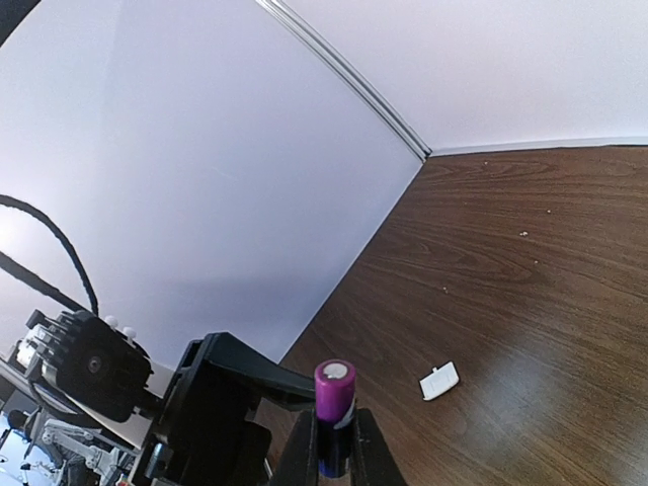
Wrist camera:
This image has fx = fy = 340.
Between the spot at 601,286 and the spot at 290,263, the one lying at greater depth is the spot at 290,263.
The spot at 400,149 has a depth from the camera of 82.7 cm.
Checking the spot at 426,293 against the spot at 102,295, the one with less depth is the spot at 426,293.
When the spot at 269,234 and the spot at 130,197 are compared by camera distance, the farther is the spot at 269,234.
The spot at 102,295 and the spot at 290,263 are 41.1 cm apart.
